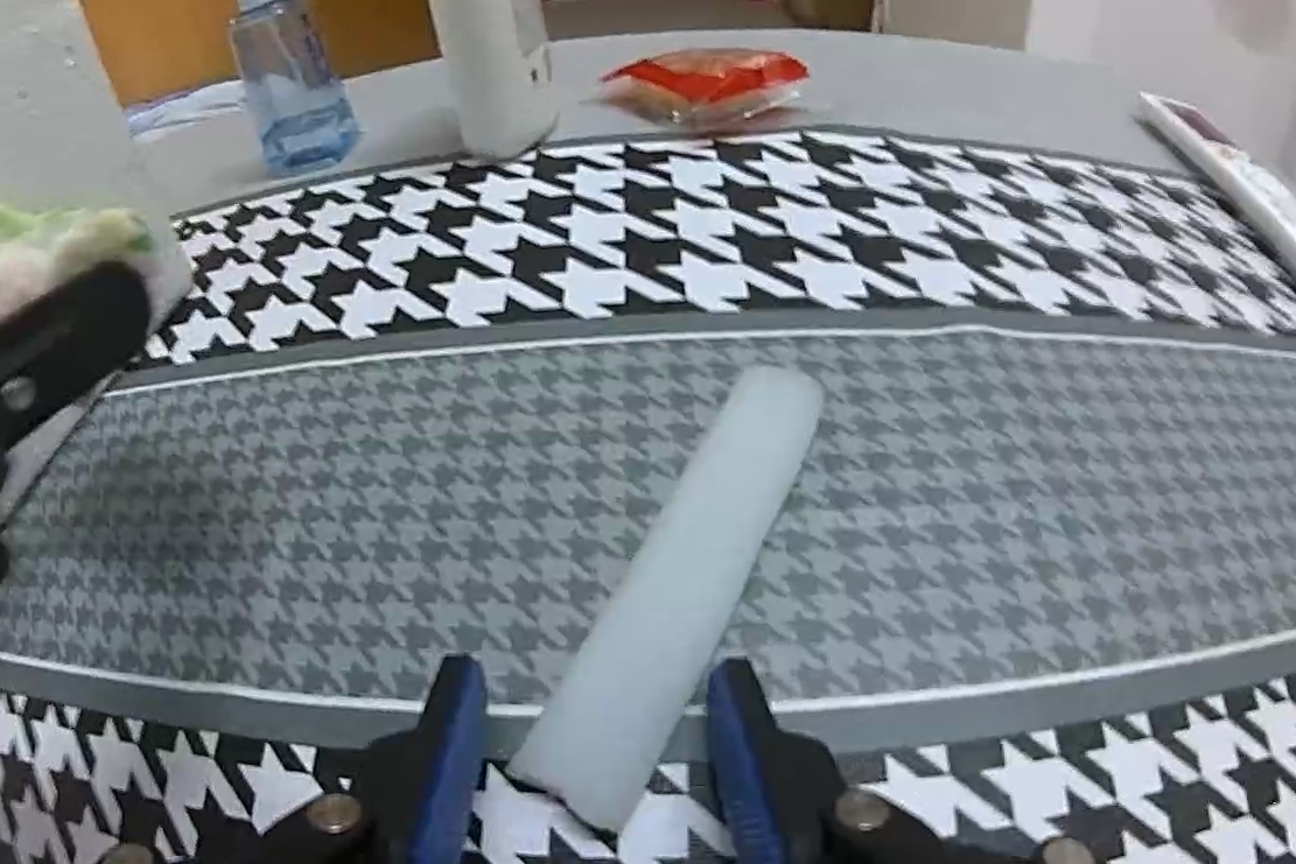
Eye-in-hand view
will need to grip the pale foam cylinder, how wide is it
Use centimeters.
=> 2.3 centimetres
Could you estimate how far the pale foam cylinder is from the camera?
A) 18.5 centimetres
B) 12.1 centimetres
=> B) 12.1 centimetres
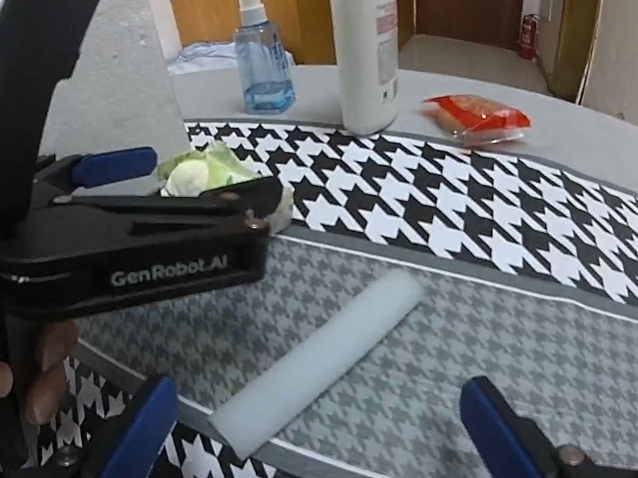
Could you estimate how far the pale foam cylinder is from the camera?
A) 28.0 centimetres
B) 13.5 centimetres
=> B) 13.5 centimetres
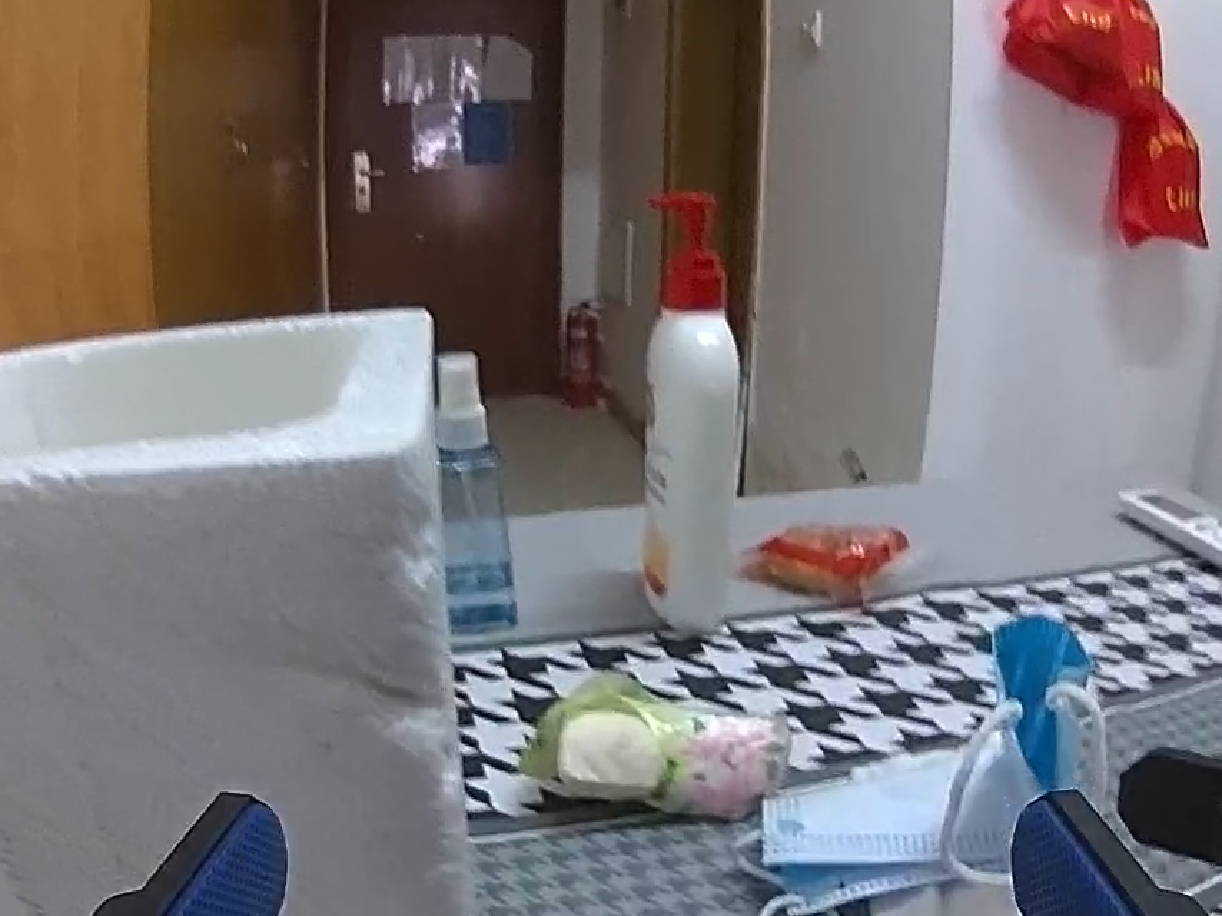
Could you estimate how far the spray bottle at <691, 348> is from the camera?
A) 55.4 centimetres
B) 37.3 centimetres
C) 25.2 centimetres
=> B) 37.3 centimetres
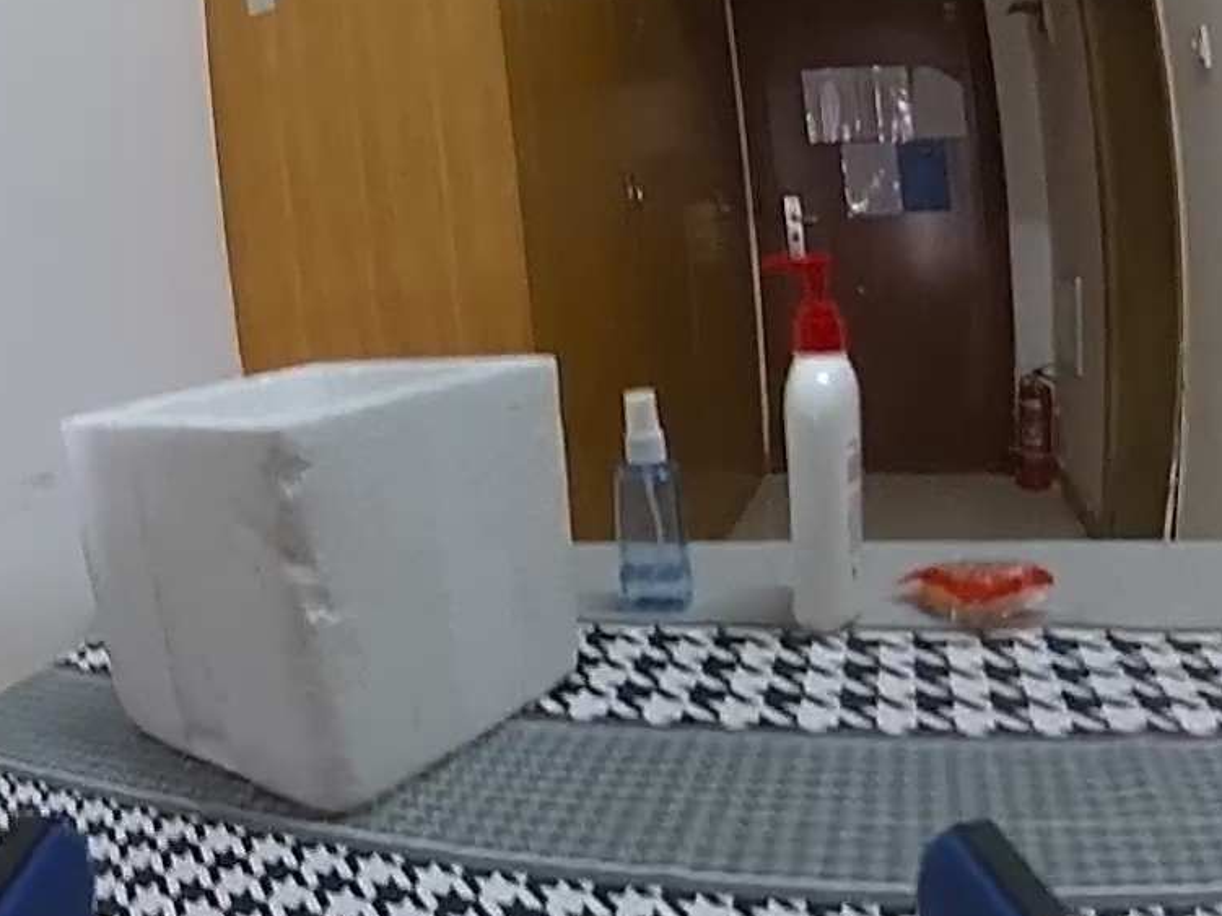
Could you estimate how far the small blue spray bottle is from the camera?
A) 13.7 centimetres
B) 56.9 centimetres
C) 27.9 centimetres
D) 115.9 centimetres
=> B) 56.9 centimetres
